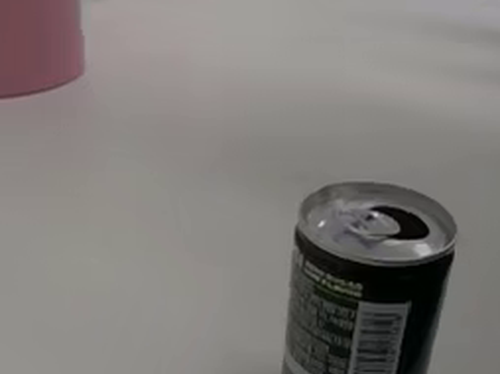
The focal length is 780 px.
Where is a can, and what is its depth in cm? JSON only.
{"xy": [369, 284], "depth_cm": 23.6}
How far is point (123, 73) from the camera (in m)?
0.633
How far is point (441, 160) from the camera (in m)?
0.542
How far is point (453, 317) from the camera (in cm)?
38.7
